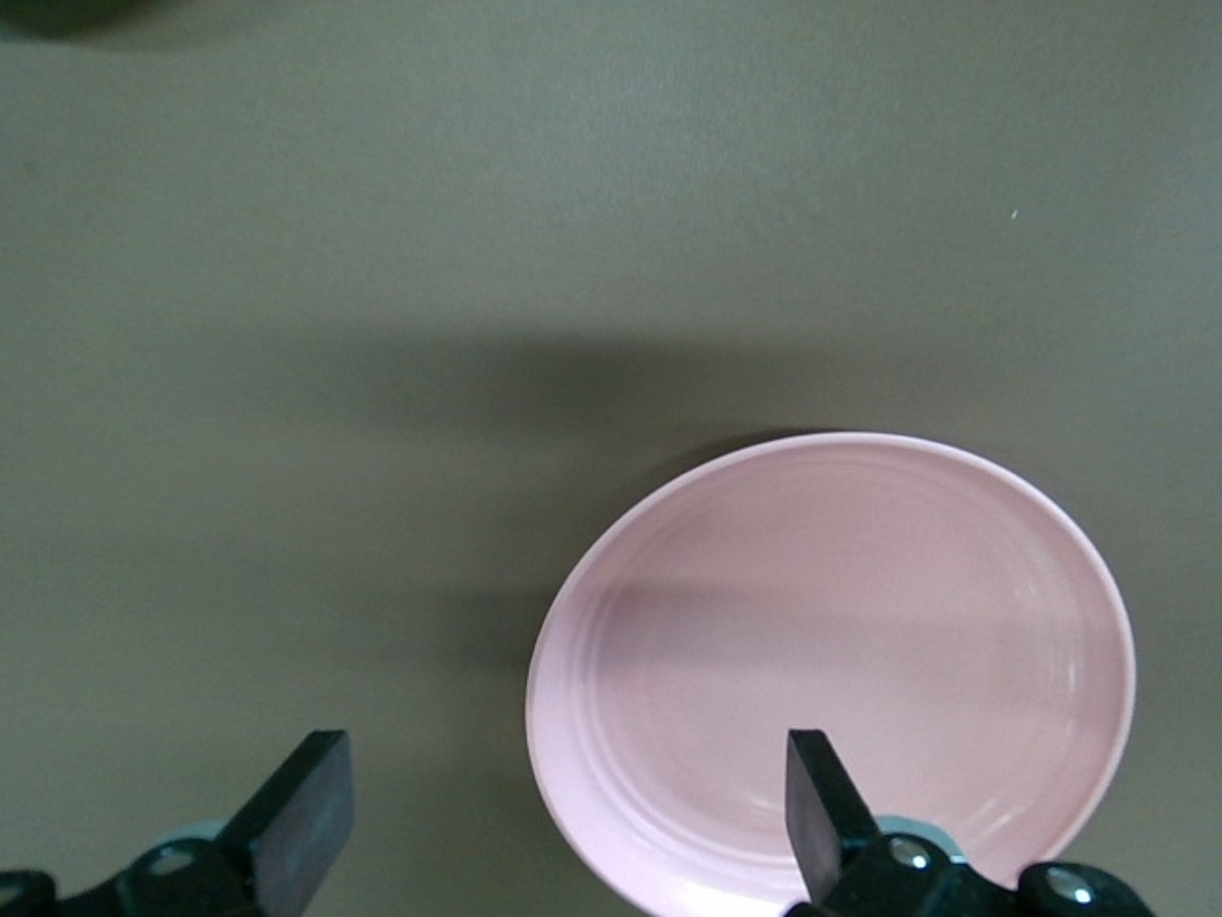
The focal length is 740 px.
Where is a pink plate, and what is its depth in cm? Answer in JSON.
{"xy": [881, 591], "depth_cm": 25.3}
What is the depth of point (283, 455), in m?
0.245
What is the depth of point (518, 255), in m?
0.225
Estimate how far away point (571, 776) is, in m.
0.262
